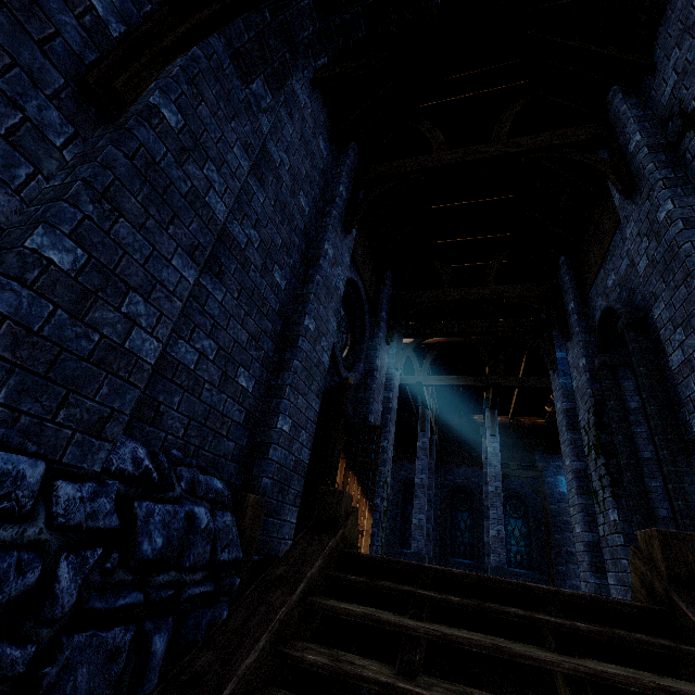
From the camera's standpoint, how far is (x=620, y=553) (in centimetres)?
564

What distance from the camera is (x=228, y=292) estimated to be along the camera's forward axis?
3707mm

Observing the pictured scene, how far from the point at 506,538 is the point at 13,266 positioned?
951 inches

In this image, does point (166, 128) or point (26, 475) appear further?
point (166, 128)

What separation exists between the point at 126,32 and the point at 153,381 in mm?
2419

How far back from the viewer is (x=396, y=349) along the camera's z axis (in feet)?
36.8

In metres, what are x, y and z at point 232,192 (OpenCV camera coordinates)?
(-1.10, -1.49, 3.34)

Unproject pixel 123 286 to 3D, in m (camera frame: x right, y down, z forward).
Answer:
(-1.45, -0.40, 2.25)

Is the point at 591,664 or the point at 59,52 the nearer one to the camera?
the point at 59,52

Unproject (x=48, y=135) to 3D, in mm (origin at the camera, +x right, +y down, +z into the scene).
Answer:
(-1601, -1136, 1859)

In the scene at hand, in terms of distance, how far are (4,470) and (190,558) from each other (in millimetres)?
1378

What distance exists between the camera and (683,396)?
155 inches

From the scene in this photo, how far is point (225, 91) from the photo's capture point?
3254 millimetres

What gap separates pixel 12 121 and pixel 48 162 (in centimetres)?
20

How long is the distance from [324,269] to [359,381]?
12.4 ft

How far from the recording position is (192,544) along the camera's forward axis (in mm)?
2496

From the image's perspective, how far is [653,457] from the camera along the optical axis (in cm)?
539

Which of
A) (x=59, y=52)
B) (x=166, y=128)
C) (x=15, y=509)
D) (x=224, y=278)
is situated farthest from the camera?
(x=224, y=278)

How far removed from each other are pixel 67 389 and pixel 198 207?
1.73 m

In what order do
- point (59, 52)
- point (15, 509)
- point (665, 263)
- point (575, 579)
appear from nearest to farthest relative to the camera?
point (15, 509) < point (59, 52) < point (665, 263) < point (575, 579)

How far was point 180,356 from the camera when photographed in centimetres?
307

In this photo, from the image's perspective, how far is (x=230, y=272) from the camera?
3.75 metres

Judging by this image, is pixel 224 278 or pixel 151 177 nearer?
pixel 151 177
